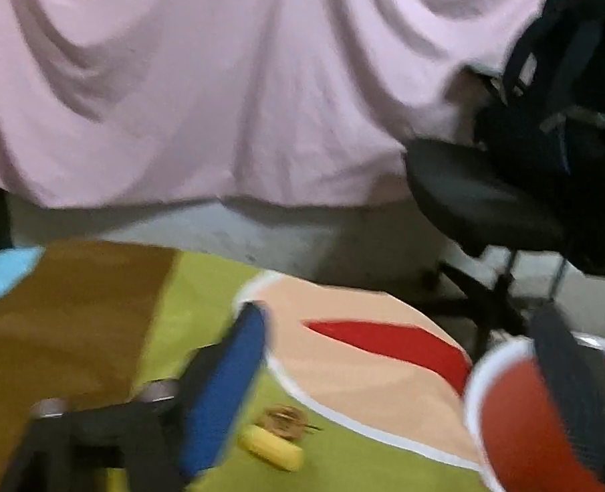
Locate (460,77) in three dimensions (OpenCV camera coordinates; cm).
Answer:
(39.4, -43.3, 93.3)

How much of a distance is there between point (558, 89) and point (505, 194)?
8.32 inches

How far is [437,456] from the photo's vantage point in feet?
0.676

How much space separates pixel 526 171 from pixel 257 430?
26.25 inches

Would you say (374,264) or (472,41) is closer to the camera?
(472,41)

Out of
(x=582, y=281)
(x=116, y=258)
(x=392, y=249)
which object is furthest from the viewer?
(x=582, y=281)

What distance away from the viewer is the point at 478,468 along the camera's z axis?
7.94 inches

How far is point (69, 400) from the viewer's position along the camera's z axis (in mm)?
209

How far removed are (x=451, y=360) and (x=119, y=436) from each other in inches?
11.73

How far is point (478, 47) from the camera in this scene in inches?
35.67

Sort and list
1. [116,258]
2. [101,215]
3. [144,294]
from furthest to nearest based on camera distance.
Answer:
1. [101,215]
2. [116,258]
3. [144,294]

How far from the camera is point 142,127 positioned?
3.048 feet

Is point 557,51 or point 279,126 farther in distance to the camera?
point 279,126

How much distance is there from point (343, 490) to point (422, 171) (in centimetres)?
68.7

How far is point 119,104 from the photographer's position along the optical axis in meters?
0.891

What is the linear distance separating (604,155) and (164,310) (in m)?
0.622

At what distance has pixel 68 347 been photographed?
246 millimetres

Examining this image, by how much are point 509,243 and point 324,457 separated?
0.501 metres

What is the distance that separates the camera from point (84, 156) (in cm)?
92.2

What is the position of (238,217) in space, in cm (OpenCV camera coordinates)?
(-17.5, -7.5, 111.6)

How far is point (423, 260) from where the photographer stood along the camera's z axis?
1249mm

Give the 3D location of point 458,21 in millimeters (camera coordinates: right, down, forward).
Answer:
(384, -578, 887)

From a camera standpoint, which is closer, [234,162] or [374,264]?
[234,162]
